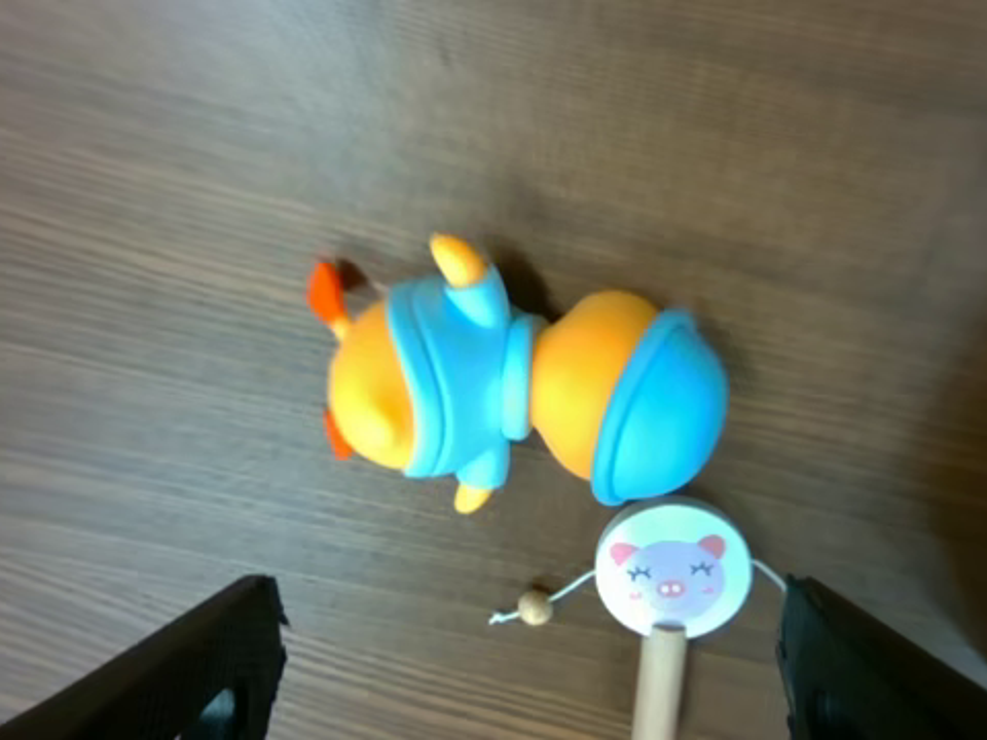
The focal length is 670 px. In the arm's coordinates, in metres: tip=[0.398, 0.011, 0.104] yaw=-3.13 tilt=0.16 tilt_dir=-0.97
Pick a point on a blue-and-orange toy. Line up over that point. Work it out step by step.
Blue-and-orange toy: at (457, 373)
Going straight down, the gripper lands at: (558, 408)
Offset right in the picture ≈ -0.026 m
Offset up in the picture ≈ 0.008 m
Picture right, in the arm's axes = (cos(yaw), sin(yaw)) = (cos(-3.13), sin(-3.13)) = (-1.000, -0.012)
Picture up, in the arm's axes = (-sin(yaw), cos(yaw)) = (0.012, -1.000)
Move = offset right × picture right + offset up × picture up = -0.026 × (-1.000, -0.012) + 0.008 × (0.012, -1.000) = (0.026, -0.008) m
Target = tip + move = (0.398, 0.011) + (0.026, -0.008) = (0.424, 0.003) m
Distance to move = √(0.026² + (-0.008)²) = 0.027 m
Lined up before moving (within 0.02 m)? 0.027 ≥ 0.02, so no
